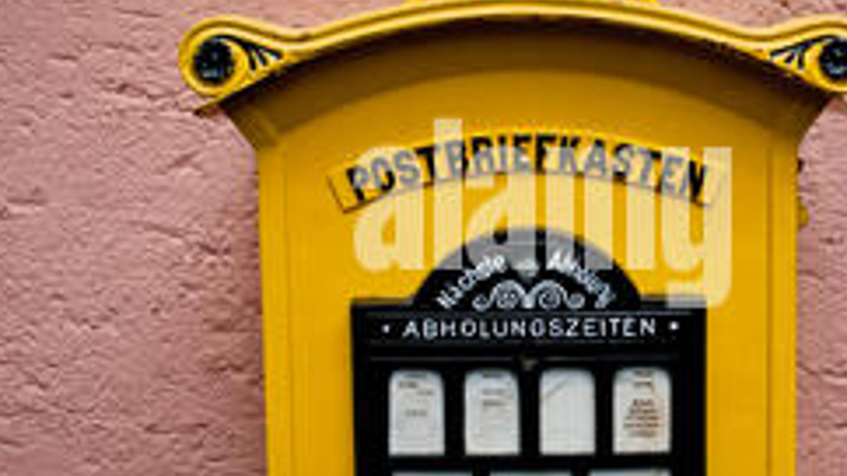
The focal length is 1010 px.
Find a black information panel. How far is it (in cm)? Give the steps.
Position in the image: (530, 390)
Edges: (355, 386), (705, 393)
Apparent span = √((705 − 355)² + (393 − 386)²) = 350 px
Actual span ≈ 23.3 cm
Distance = focal length × actual span / apparent span = 1010 × 23.3 / 350 = 67.2 cm
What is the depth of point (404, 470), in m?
0.679
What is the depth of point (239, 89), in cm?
64.5
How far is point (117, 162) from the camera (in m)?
0.857
